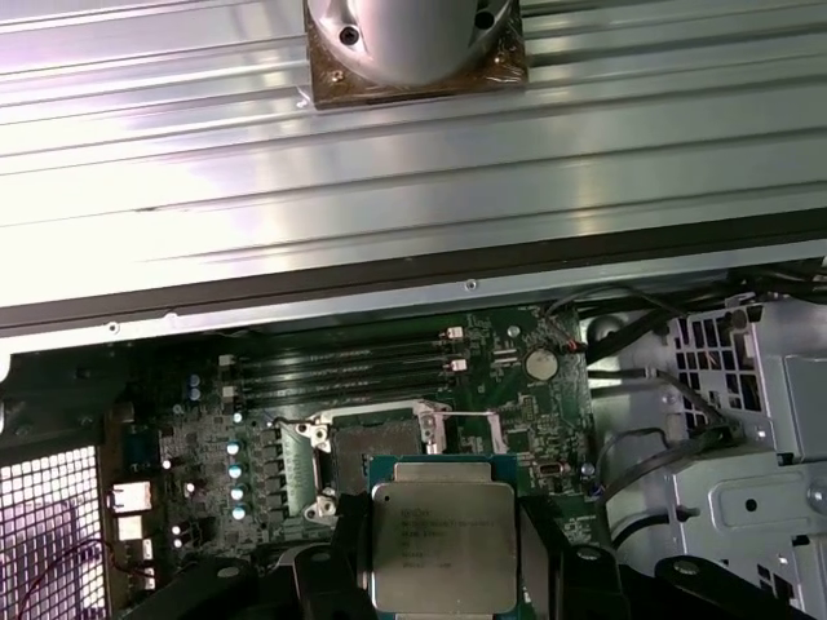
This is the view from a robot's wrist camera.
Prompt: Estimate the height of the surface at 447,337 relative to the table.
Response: 3.4 cm.

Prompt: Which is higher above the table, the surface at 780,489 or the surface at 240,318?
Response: The surface at 240,318.

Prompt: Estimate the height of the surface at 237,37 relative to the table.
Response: 0.0 cm.

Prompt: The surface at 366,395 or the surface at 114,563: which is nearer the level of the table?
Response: The surface at 366,395.

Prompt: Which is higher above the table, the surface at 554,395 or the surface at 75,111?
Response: The surface at 554,395.

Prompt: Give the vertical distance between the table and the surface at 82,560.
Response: 7.3 cm.

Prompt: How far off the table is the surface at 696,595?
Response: 26.6 cm.

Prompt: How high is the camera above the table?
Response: 36.4 cm.

